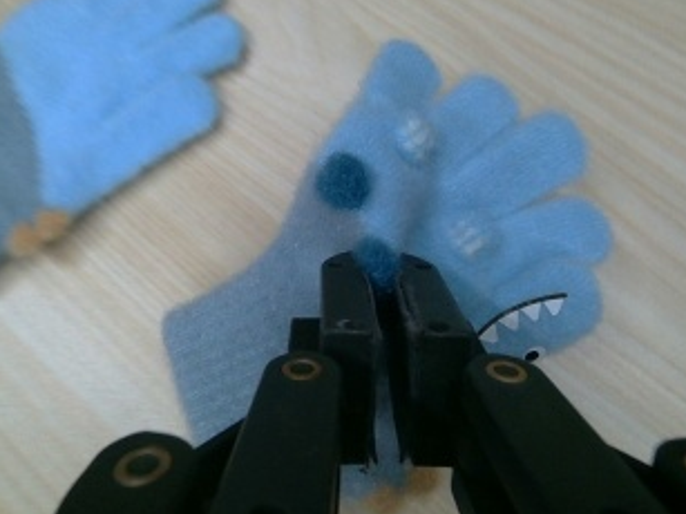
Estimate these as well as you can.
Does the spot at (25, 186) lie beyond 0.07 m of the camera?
Yes.
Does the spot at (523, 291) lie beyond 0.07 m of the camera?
Yes.
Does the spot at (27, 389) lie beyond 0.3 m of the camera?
No.
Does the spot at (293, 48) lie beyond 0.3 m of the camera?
No.
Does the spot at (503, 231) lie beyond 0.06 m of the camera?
Yes.
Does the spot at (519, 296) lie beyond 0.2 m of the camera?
No.
